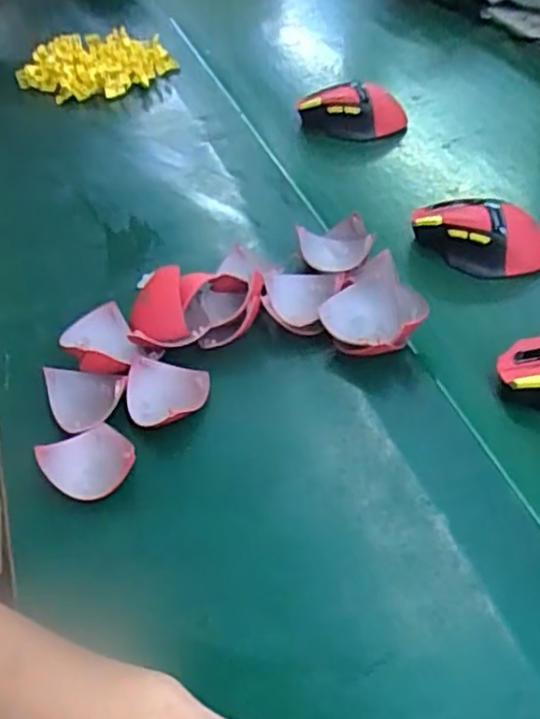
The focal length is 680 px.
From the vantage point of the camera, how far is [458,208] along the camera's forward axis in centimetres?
57.7

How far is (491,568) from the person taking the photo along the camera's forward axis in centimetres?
36.5

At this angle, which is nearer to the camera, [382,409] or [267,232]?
[382,409]

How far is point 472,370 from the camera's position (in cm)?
48.7

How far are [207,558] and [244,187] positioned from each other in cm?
40.5

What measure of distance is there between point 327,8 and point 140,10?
317mm

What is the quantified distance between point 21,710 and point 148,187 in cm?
54.4

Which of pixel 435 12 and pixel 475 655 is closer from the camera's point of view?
pixel 475 655

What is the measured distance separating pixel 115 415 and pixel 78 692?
215mm

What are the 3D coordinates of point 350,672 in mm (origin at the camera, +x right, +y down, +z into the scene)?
(41, 161, 331)

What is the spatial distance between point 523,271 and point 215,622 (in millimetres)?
375

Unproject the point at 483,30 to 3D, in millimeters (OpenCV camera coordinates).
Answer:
(275, -413, 926)

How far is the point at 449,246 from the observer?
578mm

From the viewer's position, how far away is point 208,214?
26.60 inches

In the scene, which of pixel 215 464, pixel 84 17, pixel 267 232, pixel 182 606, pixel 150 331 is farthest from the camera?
pixel 84 17

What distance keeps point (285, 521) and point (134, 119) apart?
2.013 ft

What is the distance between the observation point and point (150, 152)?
0.779 metres

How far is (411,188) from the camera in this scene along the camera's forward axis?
2.220ft

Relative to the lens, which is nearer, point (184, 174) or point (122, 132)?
point (184, 174)

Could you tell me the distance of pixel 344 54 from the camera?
0.917m

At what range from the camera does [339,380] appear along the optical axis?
485 mm

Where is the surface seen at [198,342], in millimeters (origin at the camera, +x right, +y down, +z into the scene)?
(-51, -10, 510)

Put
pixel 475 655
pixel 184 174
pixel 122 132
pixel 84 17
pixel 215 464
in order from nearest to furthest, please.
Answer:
pixel 475 655
pixel 215 464
pixel 184 174
pixel 122 132
pixel 84 17
